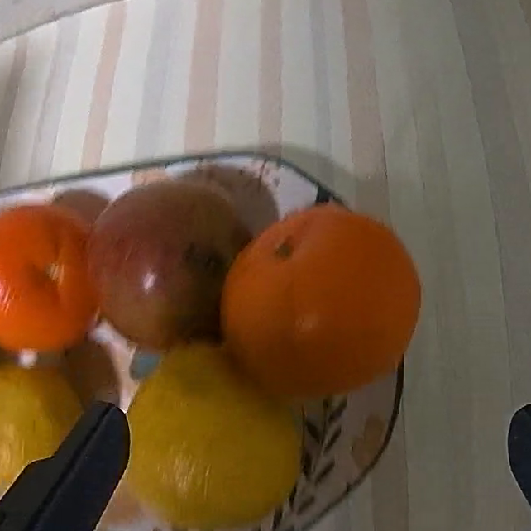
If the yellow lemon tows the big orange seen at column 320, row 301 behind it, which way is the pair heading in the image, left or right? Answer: left
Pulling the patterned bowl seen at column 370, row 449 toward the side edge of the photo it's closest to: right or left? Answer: right
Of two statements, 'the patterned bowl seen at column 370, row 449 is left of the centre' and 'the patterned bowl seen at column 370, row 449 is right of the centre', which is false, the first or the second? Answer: the first
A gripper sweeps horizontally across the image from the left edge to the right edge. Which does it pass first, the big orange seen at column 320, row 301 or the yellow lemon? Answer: the yellow lemon
